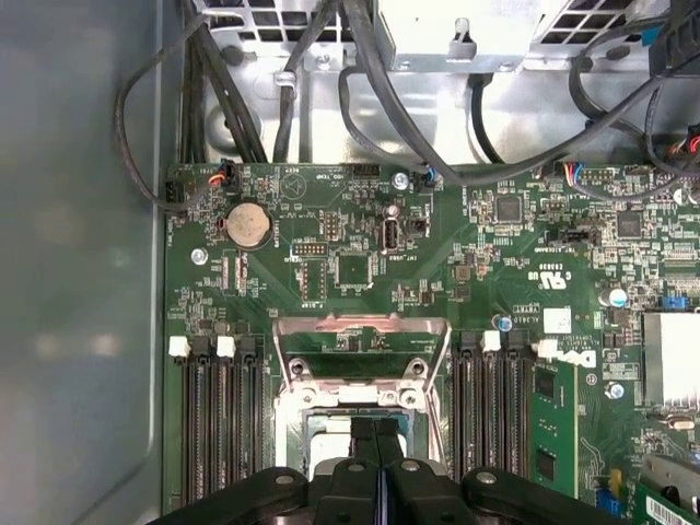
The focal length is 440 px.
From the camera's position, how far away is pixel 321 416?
0.20m

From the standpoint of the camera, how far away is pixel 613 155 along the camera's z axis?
220mm

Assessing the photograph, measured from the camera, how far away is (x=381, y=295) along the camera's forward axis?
20.3cm

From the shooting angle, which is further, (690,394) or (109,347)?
(690,394)

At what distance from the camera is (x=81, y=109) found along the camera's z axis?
142 mm

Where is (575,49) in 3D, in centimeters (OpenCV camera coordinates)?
(11.6, -11.1, 21.9)

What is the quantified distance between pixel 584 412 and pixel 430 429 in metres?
0.07

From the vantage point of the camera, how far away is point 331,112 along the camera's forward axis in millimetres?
222

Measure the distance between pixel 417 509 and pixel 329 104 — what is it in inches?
7.45

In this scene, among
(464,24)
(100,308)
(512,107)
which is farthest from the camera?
(512,107)

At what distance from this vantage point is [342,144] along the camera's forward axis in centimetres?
22.0

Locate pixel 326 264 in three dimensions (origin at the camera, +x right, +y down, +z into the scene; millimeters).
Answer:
(-10, -2, 204)

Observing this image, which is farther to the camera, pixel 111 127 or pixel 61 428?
pixel 111 127

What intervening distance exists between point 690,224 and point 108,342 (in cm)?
26.2

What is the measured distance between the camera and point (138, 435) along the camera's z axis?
18.2 cm

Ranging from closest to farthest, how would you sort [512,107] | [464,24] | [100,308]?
[464,24] < [100,308] < [512,107]

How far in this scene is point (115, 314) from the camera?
0.17 meters

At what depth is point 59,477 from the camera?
132 millimetres

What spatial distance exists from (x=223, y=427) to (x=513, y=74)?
227mm

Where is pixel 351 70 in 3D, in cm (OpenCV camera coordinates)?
(0.2, -7.9, 17.3)

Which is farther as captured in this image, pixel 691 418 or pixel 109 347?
pixel 691 418

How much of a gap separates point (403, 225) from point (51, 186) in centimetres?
13.8

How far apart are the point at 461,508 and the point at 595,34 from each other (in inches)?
8.70
